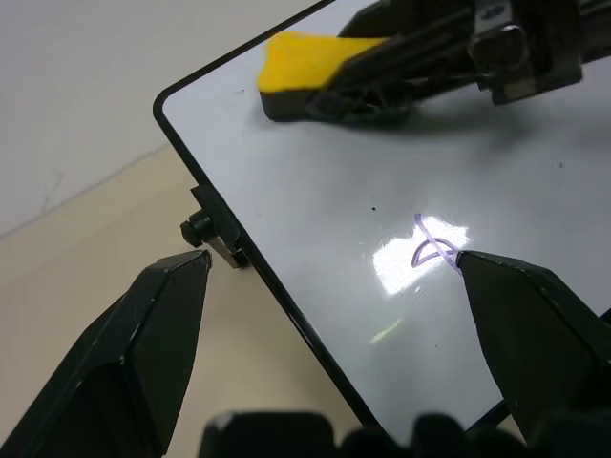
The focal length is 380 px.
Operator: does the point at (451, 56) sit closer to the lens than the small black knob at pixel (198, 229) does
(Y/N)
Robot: Y
